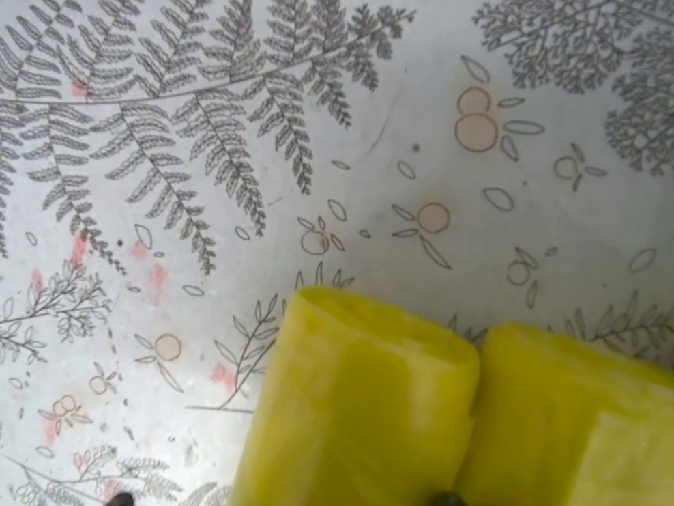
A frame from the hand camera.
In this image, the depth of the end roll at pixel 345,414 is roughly 9cm.
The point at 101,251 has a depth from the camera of 14cm.
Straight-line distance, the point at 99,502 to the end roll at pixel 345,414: 11cm.
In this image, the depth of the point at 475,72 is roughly 13cm.
